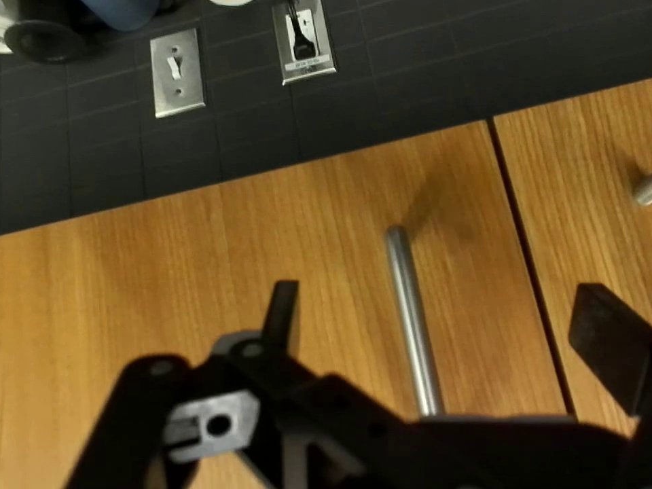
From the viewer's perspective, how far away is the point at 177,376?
10.3 cm

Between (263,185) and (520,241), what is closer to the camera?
(520,241)

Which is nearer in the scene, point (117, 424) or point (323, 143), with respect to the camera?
point (117, 424)

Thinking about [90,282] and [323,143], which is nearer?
[90,282]

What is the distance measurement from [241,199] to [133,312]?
76 mm

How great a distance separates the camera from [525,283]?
0.211 metres

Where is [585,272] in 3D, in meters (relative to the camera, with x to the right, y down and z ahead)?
(0.109, 0.012, 0.205)

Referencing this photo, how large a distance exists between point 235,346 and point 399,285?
8.9 cm

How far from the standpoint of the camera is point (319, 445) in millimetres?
86

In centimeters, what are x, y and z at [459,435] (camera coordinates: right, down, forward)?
(2.4, 3.4, 8.7)

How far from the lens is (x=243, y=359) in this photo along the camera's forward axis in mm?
110

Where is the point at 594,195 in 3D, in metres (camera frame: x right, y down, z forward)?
(0.116, -0.021, 0.211)

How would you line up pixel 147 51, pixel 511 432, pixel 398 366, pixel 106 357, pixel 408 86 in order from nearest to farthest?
1. pixel 511 432
2. pixel 398 366
3. pixel 106 357
4. pixel 408 86
5. pixel 147 51

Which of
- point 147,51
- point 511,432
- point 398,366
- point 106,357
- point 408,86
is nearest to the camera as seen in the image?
point 511,432

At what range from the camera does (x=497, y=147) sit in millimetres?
231

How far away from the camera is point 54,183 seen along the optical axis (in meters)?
0.640

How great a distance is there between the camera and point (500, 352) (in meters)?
0.208

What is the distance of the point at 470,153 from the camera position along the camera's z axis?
229 millimetres

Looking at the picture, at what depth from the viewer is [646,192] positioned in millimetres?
199

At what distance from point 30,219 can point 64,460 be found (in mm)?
481

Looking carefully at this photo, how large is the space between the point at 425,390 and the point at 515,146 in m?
0.119

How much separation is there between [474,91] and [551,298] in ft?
1.340

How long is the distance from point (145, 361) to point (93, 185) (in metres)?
0.586
